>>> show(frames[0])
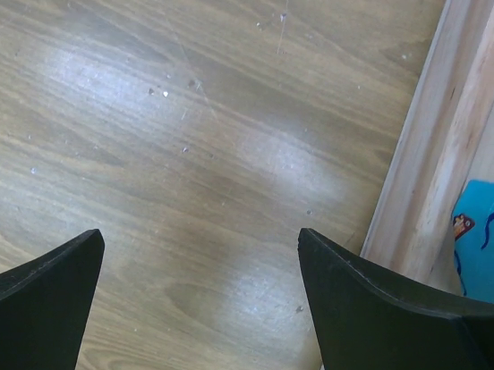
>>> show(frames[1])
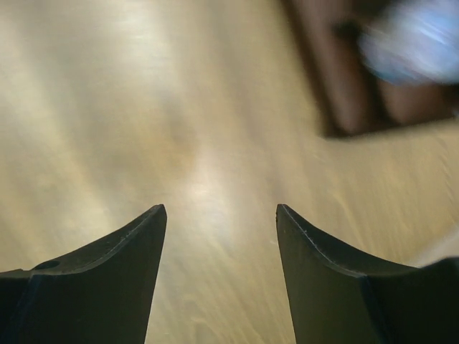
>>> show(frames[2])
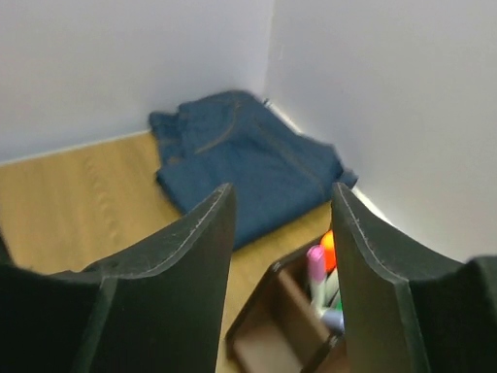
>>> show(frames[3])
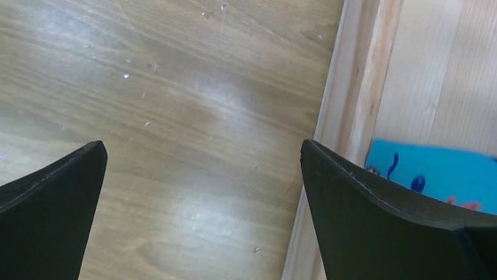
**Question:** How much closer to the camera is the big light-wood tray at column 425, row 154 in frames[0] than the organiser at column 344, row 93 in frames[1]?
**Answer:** 3.5 inches

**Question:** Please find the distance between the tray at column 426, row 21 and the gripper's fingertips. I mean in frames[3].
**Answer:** 9.5 inches

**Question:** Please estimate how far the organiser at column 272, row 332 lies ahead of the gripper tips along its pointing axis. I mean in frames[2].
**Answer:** 0.6 inches

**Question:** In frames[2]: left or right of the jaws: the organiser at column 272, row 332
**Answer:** Left

